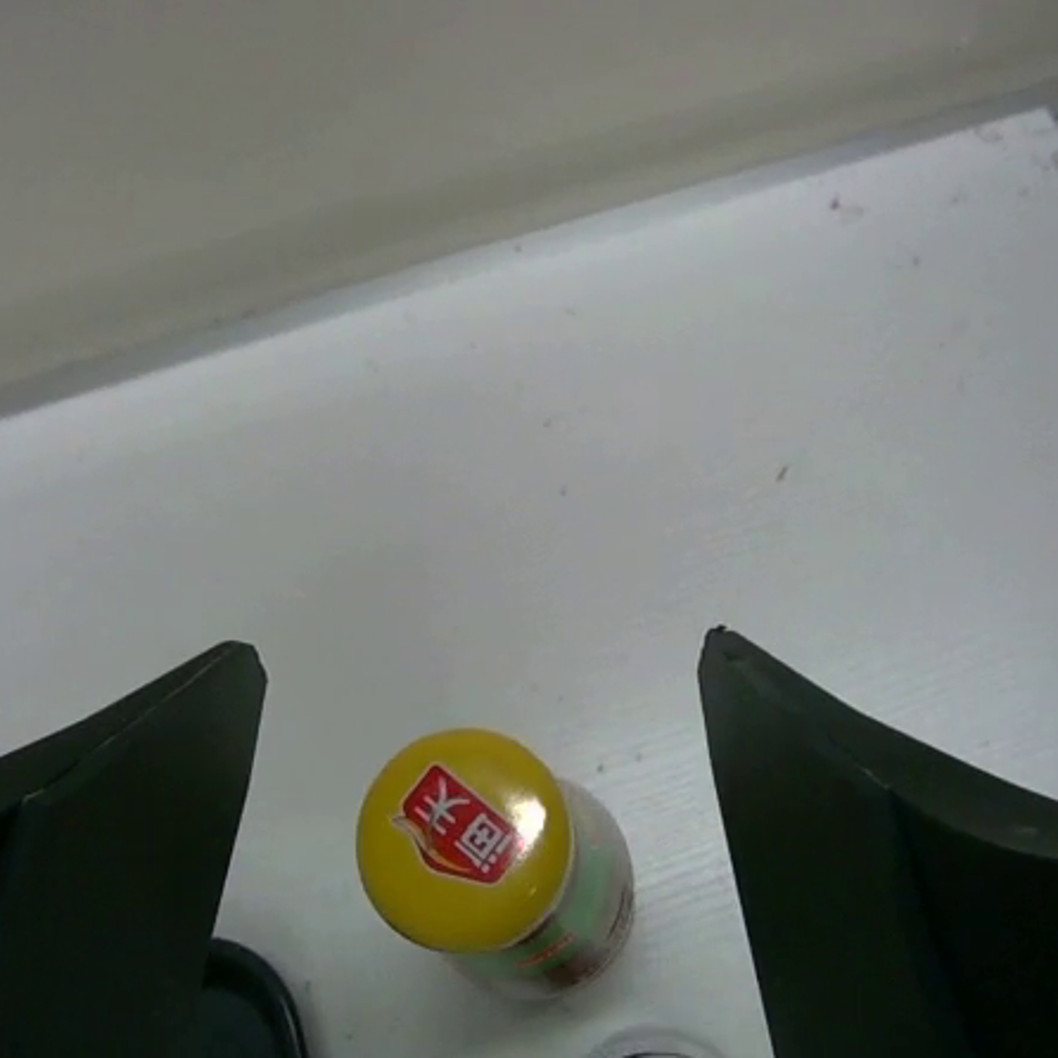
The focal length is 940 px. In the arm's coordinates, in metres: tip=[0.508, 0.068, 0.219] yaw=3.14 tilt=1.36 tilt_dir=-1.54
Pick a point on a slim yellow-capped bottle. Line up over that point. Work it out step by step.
Slim yellow-capped bottle: pixel (463, 838)
Where the gripper would land: (574, 856)
Offset right in the image ≈ -0.002 m
Offset up in the image ≈ -0.027 m
Image right, in the arm's axes = (cos(yaw), sin(yaw)) = (cos(3.14), sin(3.14)) = (-1.000, 0.002)
Image up, in the arm's axes = (-sin(yaw), cos(yaw)) = (-0.002, -1.000)
Move = offset right × image right + offset up × image up = -0.002 × (-1.000, 0.002) + (-0.027) × (-0.002, -1.000) = (0.002, 0.027) m
New position = tip + move = (0.508, 0.068) + (0.002, 0.027) = (0.510, 0.095) m
Distance to move = √(0.002² + 0.027²) = 0.027 m
Lined up before the move (within 0.02 m)? 0.027 ≥ 0.02, so no
